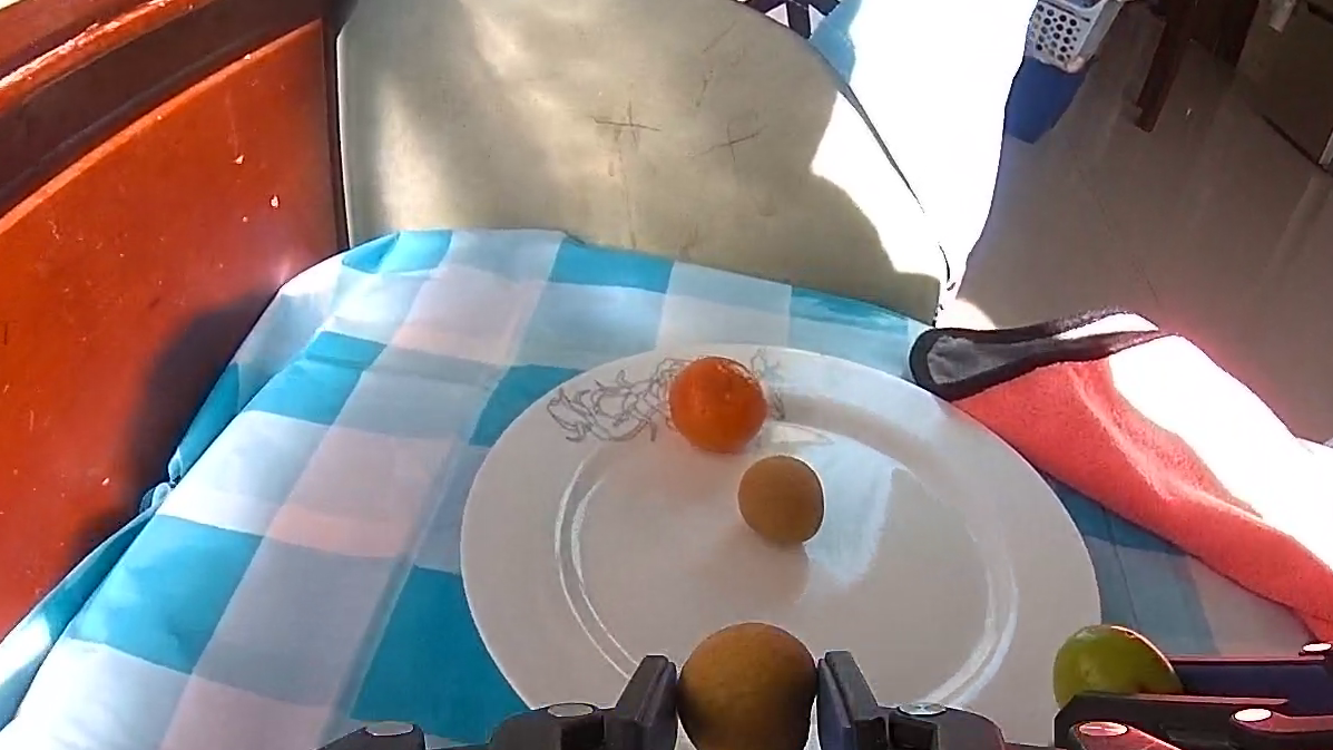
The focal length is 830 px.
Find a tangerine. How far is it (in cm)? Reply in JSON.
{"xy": [712, 400], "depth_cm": 28.6}
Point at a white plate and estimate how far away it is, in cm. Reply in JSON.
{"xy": [607, 546], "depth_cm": 25.5}
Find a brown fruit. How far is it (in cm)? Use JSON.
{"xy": [750, 677], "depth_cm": 14.1}
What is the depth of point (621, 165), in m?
0.363
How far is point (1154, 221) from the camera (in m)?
1.481
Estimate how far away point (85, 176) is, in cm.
18.1
